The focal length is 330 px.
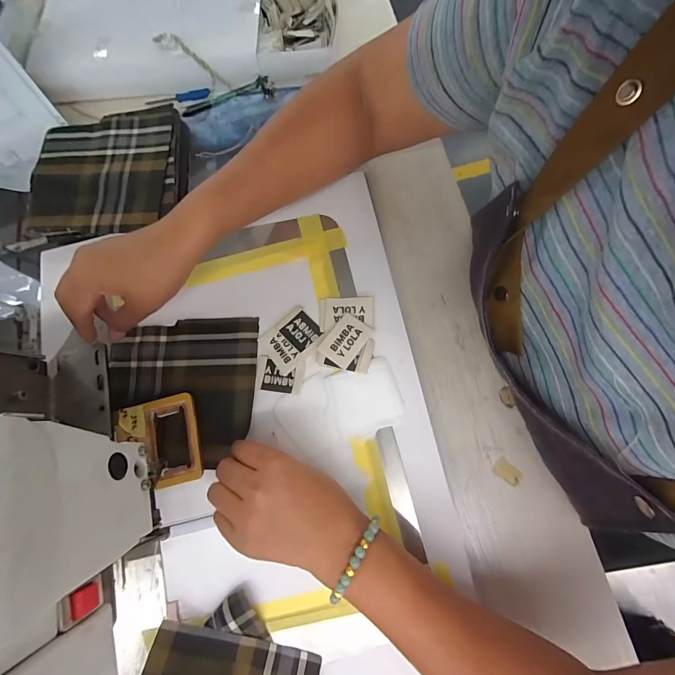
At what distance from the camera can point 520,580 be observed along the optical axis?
28.7 cm

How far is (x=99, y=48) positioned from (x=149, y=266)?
0.346 meters

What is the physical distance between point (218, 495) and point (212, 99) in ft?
1.499

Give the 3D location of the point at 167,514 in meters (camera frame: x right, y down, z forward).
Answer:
(-0.164, 0.171, 0.323)

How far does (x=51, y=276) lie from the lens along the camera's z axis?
0.416 m

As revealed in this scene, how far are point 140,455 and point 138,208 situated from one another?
0.276m

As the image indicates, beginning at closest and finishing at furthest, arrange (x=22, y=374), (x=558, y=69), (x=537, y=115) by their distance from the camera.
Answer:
(x=558, y=69) < (x=537, y=115) < (x=22, y=374)

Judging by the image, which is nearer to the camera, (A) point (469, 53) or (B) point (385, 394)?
(A) point (469, 53)

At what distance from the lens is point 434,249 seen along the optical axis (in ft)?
1.182

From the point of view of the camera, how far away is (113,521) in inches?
8.33

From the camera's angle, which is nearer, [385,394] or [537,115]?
[537,115]

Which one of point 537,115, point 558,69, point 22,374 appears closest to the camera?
point 558,69

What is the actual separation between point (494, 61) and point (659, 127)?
0.107 metres

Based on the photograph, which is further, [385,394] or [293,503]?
[385,394]

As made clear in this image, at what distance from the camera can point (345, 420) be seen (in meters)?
0.313

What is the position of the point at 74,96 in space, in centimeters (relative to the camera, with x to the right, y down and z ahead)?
(-34.9, -32.1, 45.3)

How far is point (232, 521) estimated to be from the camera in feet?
0.788

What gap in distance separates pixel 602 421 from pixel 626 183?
137 millimetres

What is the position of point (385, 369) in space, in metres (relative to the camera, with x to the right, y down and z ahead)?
(0.047, 0.031, 0.321)

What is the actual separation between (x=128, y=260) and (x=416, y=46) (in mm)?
282

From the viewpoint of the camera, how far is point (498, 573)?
0.291 meters

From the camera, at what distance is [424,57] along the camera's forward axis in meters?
0.241

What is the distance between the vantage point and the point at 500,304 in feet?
0.818
